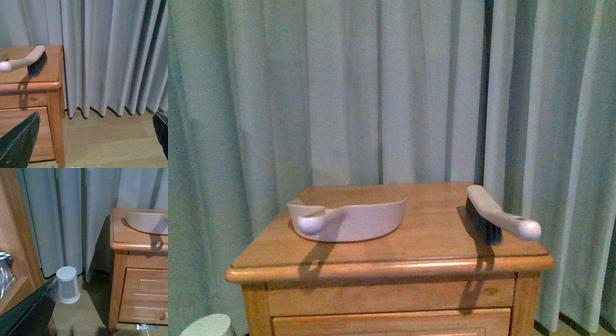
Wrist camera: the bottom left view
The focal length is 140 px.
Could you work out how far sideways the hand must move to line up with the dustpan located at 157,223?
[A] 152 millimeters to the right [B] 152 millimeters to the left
[A]
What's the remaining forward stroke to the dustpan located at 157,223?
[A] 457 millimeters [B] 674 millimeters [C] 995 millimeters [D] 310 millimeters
[D]
